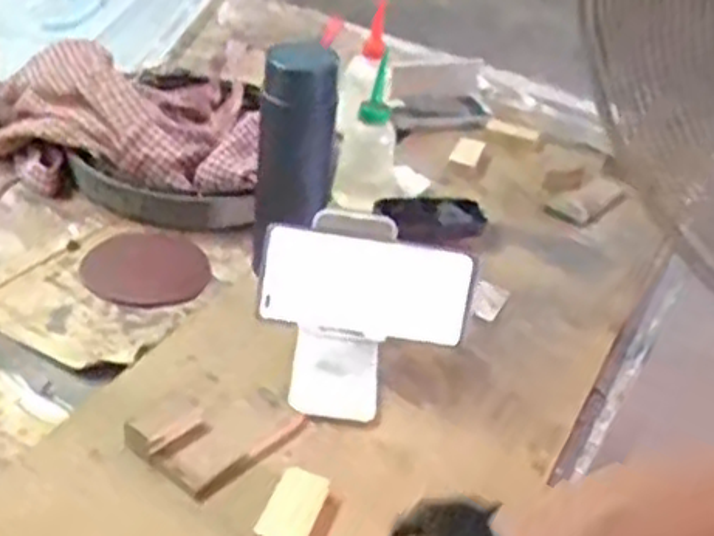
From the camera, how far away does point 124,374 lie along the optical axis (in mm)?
728

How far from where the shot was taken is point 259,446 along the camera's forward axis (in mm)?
671

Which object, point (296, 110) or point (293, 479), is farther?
point (296, 110)

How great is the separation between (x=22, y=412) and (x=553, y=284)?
1.682ft

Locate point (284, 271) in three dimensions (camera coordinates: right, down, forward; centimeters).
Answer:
(-5.7, 0.3, 71.8)

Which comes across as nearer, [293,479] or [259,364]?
[293,479]

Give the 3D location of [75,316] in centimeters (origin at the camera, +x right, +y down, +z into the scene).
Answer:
(-24.2, 4.2, 78.6)

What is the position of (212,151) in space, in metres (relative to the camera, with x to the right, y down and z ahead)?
(-0.146, -0.119, 0.935)

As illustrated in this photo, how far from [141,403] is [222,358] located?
0.260 ft

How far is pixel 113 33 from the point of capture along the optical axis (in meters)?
1.282

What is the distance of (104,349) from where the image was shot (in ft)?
2.498

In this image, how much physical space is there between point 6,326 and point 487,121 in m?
0.647

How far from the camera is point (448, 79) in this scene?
1.162m

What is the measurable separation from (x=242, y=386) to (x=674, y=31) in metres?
0.409

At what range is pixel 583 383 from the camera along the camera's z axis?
31.73 inches

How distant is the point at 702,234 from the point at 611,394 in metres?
0.158

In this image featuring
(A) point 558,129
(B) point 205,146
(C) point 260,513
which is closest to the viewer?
(C) point 260,513

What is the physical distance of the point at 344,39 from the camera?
143.1 centimetres

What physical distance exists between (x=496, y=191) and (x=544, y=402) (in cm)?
33.8

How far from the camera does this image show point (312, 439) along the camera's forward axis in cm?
67.8

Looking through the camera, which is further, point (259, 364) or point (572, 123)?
point (572, 123)

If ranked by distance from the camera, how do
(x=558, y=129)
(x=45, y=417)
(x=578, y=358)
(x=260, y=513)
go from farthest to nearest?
1. (x=558, y=129)
2. (x=578, y=358)
3. (x=45, y=417)
4. (x=260, y=513)

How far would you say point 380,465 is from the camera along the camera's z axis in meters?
0.677
